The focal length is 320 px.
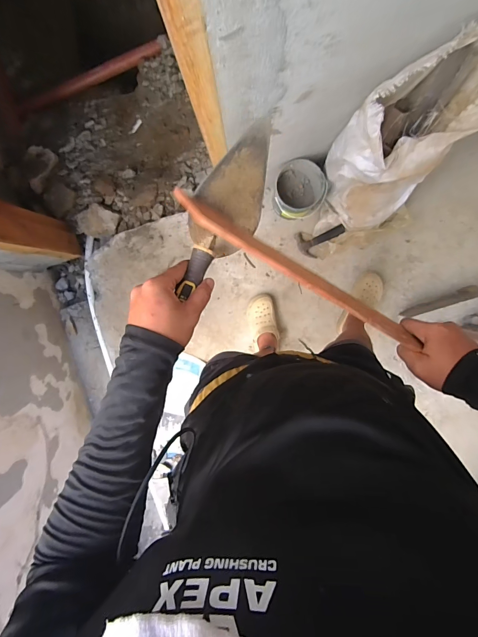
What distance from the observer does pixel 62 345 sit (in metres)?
1.476

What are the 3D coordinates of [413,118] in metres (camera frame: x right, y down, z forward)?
(0.492, -0.565, 0.885)

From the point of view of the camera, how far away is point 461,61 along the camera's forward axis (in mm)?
715

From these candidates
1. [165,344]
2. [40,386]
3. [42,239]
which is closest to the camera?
[165,344]

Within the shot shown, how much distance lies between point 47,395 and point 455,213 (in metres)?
1.838

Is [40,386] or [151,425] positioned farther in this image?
[40,386]

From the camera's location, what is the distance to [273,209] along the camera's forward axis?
130.7 centimetres

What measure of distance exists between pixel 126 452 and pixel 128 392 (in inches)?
2.56

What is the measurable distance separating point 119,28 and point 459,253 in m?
1.818

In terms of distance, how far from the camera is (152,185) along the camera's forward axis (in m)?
1.347

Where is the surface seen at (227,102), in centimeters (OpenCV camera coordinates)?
(-2.3, -43.6, 62.7)

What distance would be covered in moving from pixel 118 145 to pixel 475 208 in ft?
5.030

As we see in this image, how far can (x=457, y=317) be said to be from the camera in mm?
1178

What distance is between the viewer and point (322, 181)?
1097 mm

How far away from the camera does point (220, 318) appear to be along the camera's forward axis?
56.19 inches

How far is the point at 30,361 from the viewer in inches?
47.46

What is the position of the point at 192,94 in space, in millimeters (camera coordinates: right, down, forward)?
(-85, -411, 570)

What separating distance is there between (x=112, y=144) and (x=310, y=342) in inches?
48.27

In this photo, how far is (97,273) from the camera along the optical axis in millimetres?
1387

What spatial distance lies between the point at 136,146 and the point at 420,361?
57.83 inches

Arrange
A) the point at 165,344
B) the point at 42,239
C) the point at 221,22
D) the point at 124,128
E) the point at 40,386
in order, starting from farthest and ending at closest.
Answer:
the point at 124,128
the point at 40,386
the point at 42,239
the point at 221,22
the point at 165,344

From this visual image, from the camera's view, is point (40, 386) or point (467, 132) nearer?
point (467, 132)

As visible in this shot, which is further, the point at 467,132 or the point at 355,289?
the point at 355,289
